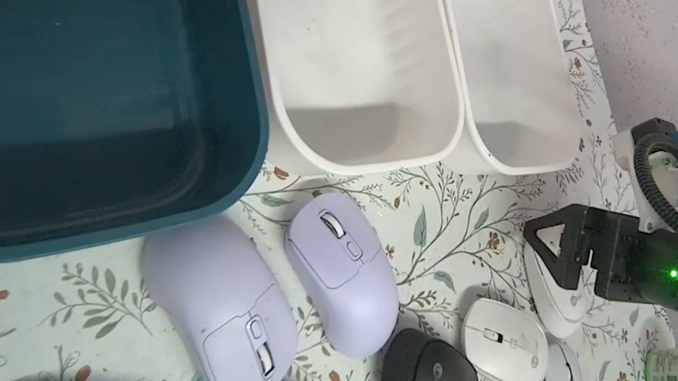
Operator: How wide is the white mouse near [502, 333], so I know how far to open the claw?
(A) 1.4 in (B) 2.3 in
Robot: (B) 2.3 in
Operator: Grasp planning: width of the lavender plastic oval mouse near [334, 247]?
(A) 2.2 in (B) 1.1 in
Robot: (A) 2.2 in
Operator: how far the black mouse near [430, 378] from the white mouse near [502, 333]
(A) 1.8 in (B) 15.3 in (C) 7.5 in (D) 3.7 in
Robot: (D) 3.7 in
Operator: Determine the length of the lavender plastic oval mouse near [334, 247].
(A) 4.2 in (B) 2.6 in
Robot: (A) 4.2 in
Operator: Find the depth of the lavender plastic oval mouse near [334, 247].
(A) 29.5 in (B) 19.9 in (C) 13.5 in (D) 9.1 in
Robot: (C) 13.5 in
